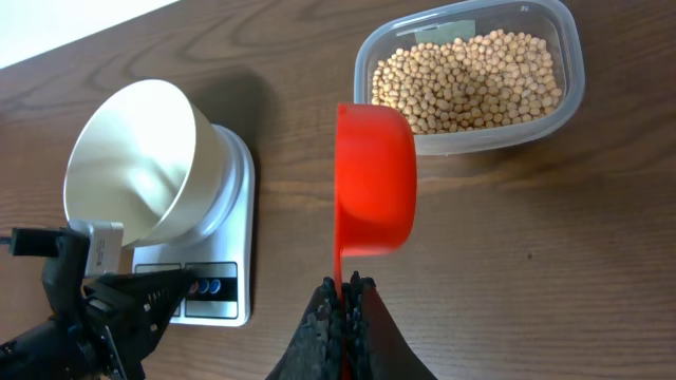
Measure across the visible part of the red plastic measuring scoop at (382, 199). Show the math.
Actual size ≈ 2.3 cm
Opposite edges: (335, 198), (416, 200)
Size in pixels = √((416 - 335)² + (200 - 198)²) = 81 px
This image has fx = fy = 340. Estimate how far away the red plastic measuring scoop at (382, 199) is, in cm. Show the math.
Distance from the camera = focal length × actual size / size in pixels = 340 × 2.3 / 81 = 9.7 cm
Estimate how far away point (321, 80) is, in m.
0.388
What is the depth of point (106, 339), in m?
0.253
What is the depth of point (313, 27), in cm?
41.3
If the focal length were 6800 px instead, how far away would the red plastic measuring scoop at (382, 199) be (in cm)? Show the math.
Distance from the camera = focal length × actual size / size in pixels = 6800 × 2.3 / 81 = 193.1 cm
